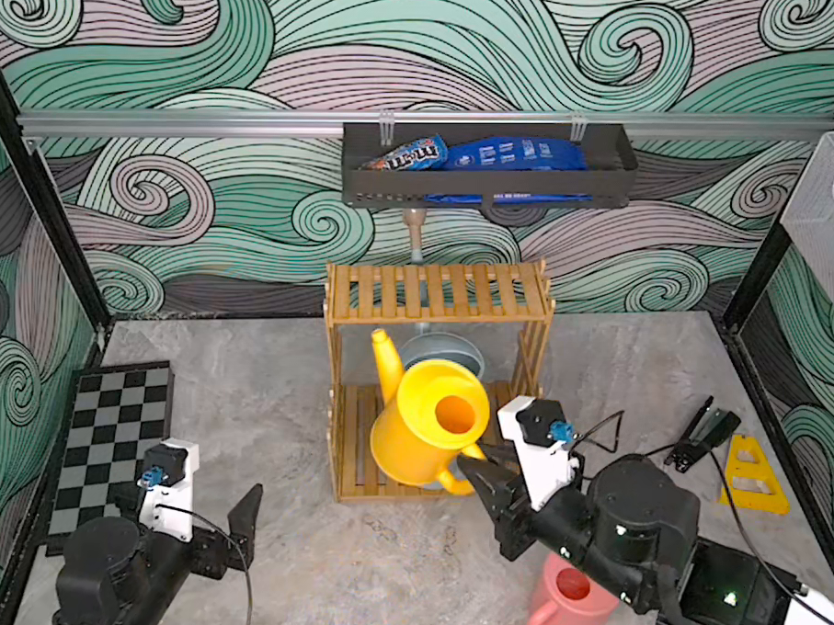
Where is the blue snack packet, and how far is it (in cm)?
(566, 153), 94.2 cm
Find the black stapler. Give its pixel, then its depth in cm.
(715, 426), 105.0 cm
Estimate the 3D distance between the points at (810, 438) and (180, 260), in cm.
108.8
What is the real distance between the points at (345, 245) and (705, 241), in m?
0.631
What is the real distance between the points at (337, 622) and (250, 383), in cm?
44.0
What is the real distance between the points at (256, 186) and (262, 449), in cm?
42.4
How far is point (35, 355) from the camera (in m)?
1.067
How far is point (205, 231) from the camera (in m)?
1.140
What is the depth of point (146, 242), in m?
1.156
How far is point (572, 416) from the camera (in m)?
1.087
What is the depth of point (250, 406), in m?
1.108
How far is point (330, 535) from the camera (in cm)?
95.0
